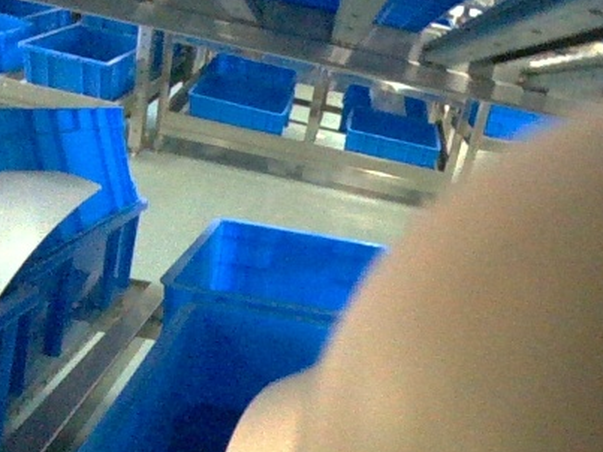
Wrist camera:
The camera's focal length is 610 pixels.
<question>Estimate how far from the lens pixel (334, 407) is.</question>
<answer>0.068 meters.</answer>
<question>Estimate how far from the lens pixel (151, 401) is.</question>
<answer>0.468 meters.</answer>
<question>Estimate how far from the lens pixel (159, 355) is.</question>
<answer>0.505 meters.</answer>
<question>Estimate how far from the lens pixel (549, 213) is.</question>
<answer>0.058 meters.</answer>
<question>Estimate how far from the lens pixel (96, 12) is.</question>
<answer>0.897 meters.</answer>
